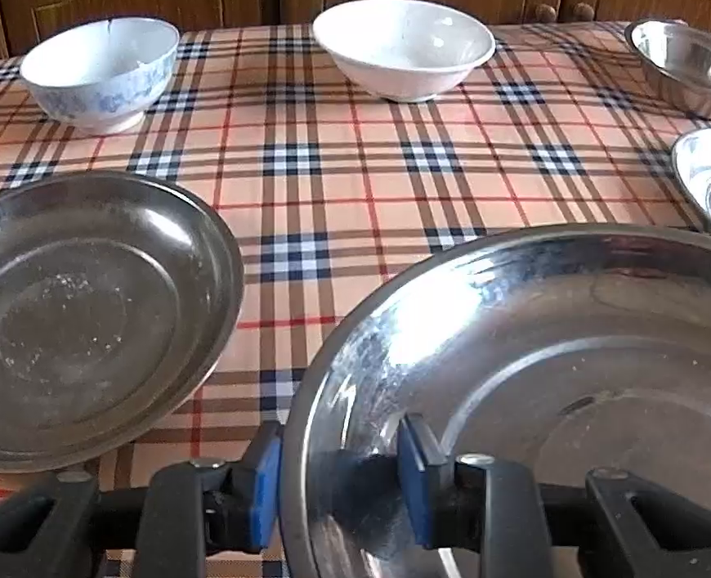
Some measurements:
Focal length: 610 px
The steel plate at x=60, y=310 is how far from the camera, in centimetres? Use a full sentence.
The steel plate at x=60, y=310 lies at roughly 32.7 cm from the camera.

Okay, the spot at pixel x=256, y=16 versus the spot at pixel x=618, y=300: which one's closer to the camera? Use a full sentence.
Of the spot at pixel x=256, y=16 and the spot at pixel x=618, y=300, nearest the camera position is the spot at pixel x=618, y=300.

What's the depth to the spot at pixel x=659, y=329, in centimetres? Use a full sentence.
Relative to the camera, the spot at pixel x=659, y=329 sits at a depth of 20.1 cm.

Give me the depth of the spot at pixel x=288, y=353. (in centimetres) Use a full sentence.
The spot at pixel x=288, y=353 has a depth from the camera of 31.6 cm.

